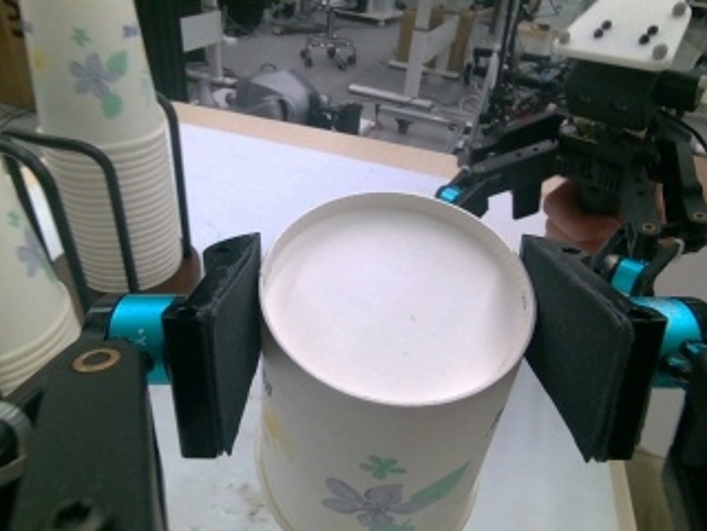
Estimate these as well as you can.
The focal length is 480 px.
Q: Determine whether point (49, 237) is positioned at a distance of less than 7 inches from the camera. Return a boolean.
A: false
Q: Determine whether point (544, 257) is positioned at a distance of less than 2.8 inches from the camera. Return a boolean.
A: false
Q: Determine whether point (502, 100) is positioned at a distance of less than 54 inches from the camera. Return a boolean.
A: false
